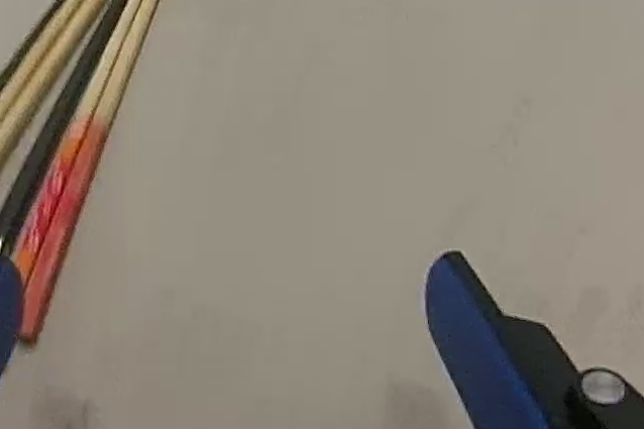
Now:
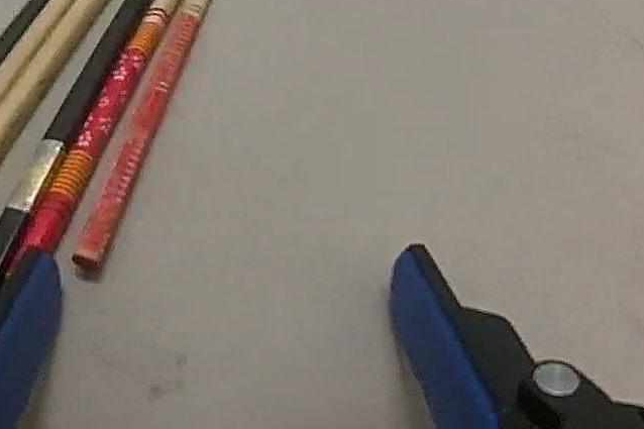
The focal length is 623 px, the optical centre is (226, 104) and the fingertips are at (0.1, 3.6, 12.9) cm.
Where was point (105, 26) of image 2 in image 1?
[35, 134]
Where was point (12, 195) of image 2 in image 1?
out of view
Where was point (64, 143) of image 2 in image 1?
[3, 240]
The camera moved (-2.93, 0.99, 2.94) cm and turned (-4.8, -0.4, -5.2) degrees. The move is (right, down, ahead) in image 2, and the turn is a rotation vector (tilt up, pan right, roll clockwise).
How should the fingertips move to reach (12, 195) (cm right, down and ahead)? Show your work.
Match in image 1: out of view, so can't triangulate
Depth by eye ≈ 13.6 cm
Right of the camera ≈ -4.9 cm
Down from the camera ≈ 2.1 cm
Offset = (right, down, depth) - fingertips = (-4.9, 2.1, 13.6) - (0.1, 3.6, 12.9) = (-5.0, -1.5, 0.7) cm
Between the fingers? no
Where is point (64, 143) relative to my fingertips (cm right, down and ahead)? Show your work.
Match in image 1: (3, 240)
Lens distortion: too large to triangulate
Depth by eye ≈ 14.5 cm
Right of the camera = (x - centre x) · depth / focal length = (64 - 226) · 14.5 / 623 = -3.8 cm
Down from the camera = (y - centre y) · depth / focal length = (143 - 104) · 14.5 / 623 = 0.9 cm
Offset = (right, down, depth) - fingertips = (-3.8, 0.9, 14.5) - (0.1, 3.6, 12.9) = (-3.9, -2.7, 1.6) cm
Between the fingers? no
